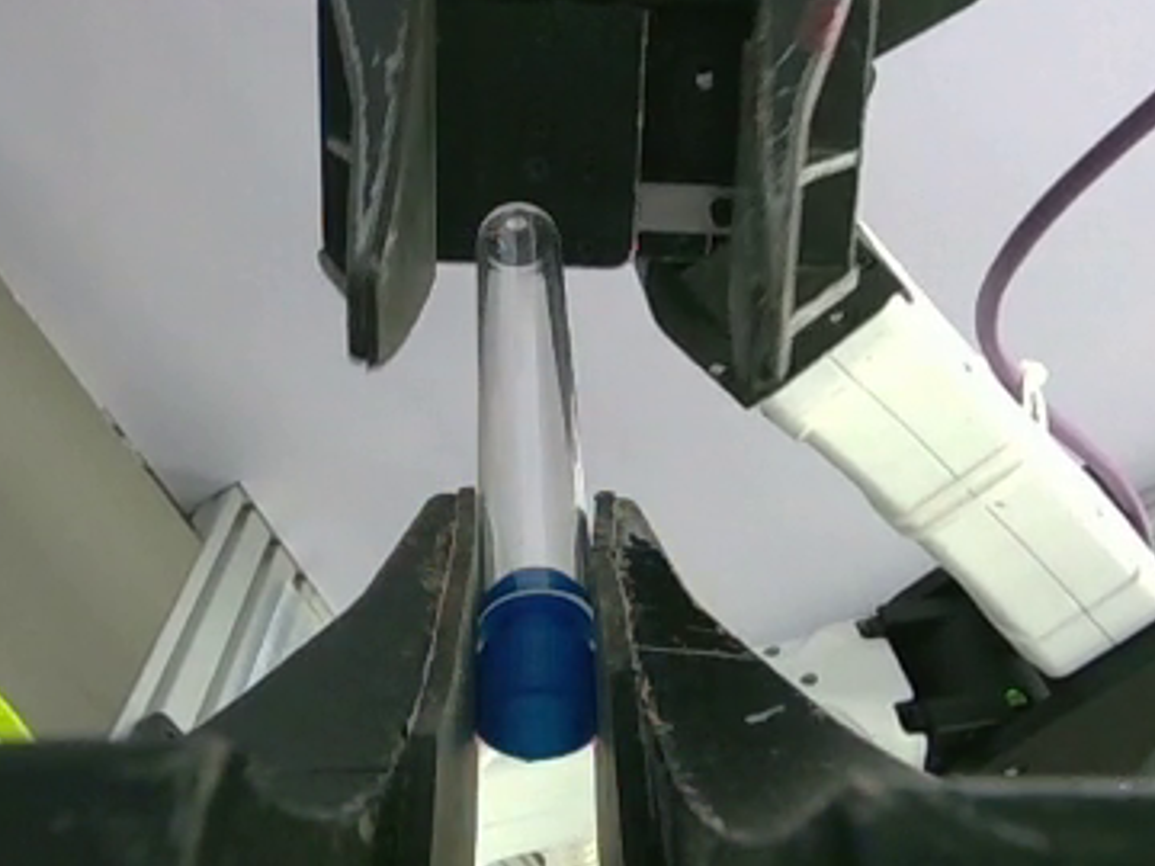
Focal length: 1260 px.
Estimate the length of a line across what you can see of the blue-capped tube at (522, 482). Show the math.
Actual size ≈ 1.2 cm
Endpoints: (479, 482), (579, 482)
Size in the image = 579 − 479 = 100 px
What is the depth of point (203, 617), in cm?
68.9
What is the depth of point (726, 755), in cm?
7.4
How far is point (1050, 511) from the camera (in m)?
0.409
